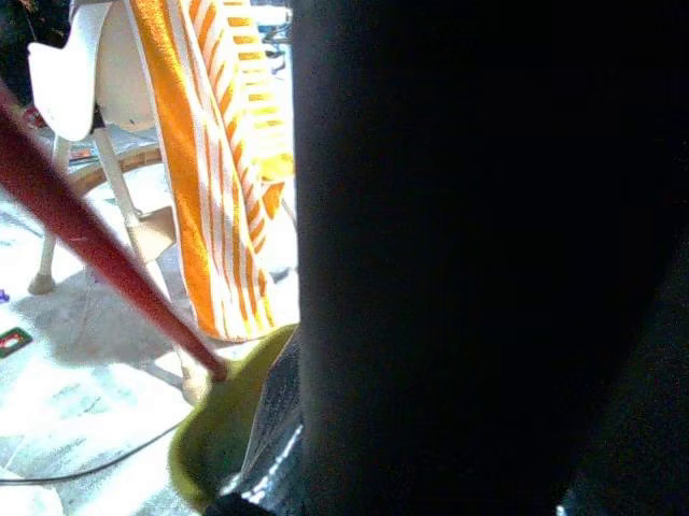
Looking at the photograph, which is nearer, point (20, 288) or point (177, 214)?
point (177, 214)

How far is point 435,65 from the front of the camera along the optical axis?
5.2 cm

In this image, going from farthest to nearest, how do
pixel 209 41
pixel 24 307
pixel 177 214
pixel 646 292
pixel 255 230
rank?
1. pixel 24 307
2. pixel 255 230
3. pixel 177 214
4. pixel 209 41
5. pixel 646 292

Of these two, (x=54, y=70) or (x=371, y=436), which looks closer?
(x=371, y=436)

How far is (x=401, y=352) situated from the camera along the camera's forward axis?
0.201ft

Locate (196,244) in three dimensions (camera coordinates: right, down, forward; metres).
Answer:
(-0.325, -0.013, 0.956)

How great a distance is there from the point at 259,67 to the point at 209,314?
579 millimetres

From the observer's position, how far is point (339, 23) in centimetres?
5.2

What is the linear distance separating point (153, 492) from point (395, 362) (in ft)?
3.103

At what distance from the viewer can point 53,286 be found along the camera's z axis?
1.266 metres

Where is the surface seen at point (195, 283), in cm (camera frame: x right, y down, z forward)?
(-34.5, 7.6, 100.8)

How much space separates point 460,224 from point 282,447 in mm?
49

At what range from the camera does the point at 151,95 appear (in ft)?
2.589

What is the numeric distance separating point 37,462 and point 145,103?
737 mm

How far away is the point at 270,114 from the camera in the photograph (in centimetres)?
100.6

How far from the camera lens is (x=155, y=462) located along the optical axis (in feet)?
2.825

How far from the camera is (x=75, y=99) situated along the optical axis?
822 mm
